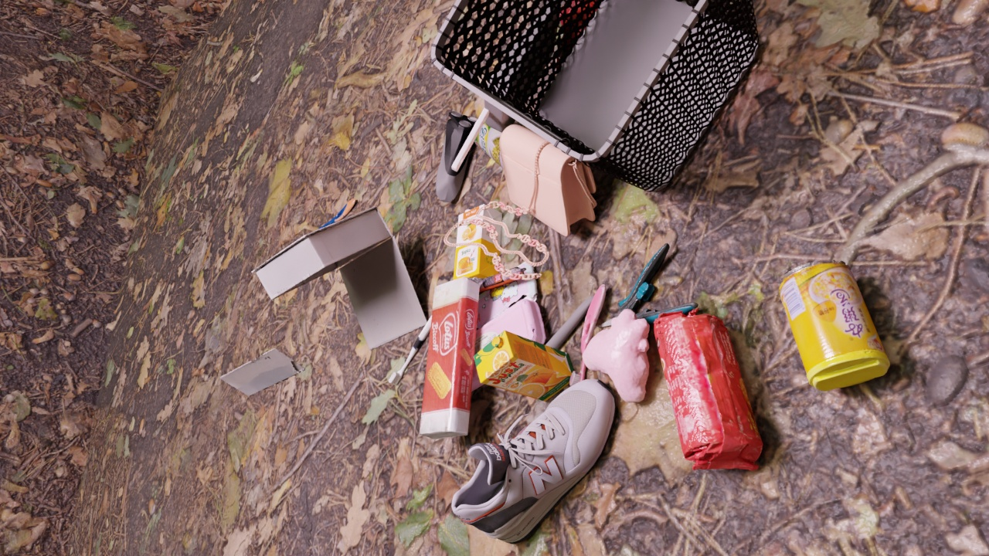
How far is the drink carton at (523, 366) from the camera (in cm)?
87.9
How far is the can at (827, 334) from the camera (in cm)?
64.5
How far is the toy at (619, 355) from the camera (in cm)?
81.4
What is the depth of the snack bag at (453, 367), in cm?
99.5
